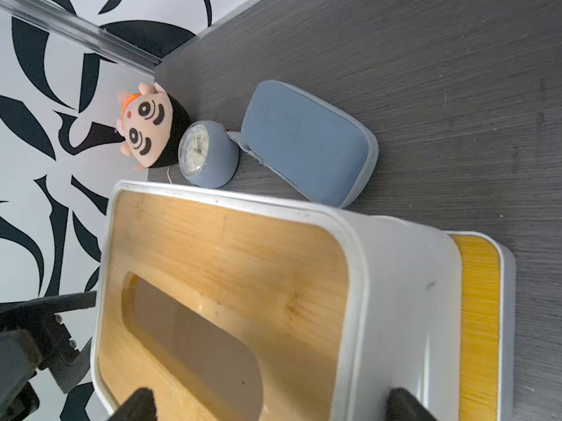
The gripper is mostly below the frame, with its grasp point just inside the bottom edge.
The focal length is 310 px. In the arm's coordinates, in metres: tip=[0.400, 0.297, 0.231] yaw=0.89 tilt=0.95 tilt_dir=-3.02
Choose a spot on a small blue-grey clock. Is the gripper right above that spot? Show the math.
Small blue-grey clock: at (203, 153)
Spot straight below the gripper: (275, 402)
Error right in the image ≈ -0.284 m
Error up in the image ≈ 0.182 m
Image right, in the arm's axes = (cos(yaw), sin(yaw)) = (cos(0.89), sin(0.89)) = (0.629, 0.777)
Image up, in the arm's axes = (-sin(yaw), cos(yaw)) = (-0.777, 0.629)
Move = error right × image right + error up × image up = -0.284 × (0.629, 0.777) + 0.182 × (-0.777, 0.629) = (-0.320, -0.106) m
New position = tip + move = (0.400, 0.297) + (-0.320, -0.106) = (0.080, 0.191) m
Distance to move = √((-0.320)² + (-0.106)²) = 0.337 m
Lined up (within 0.02 m)? 0.337 ≥ 0.02, so no
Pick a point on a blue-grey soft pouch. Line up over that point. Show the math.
Blue-grey soft pouch: at (307, 146)
Spot straight below the gripper: (275, 402)
Error right in the image ≈ -0.120 m (as if seen from straight overhead; perspective puts the point's pixel right of the landing spot)
Error up in the image ≈ 0.153 m
Image right, in the arm's axes = (cos(yaw), sin(yaw)) = (cos(0.89), sin(0.89)) = (0.629, 0.777)
Image up, in the arm's axes = (-sin(yaw), cos(yaw)) = (-0.777, 0.629)
Move = error right × image right + error up × image up = -0.120 × (0.629, 0.777) + 0.153 × (-0.777, 0.629) = (-0.194, 0.003) m
New position = tip + move = (0.400, 0.297) + (-0.194, 0.003) = (0.206, 0.300) m
Distance to move = √((-0.194)² + 0.003²) = 0.194 m
Lined up already (within 0.02 m)? 0.194 ≥ 0.02, so no
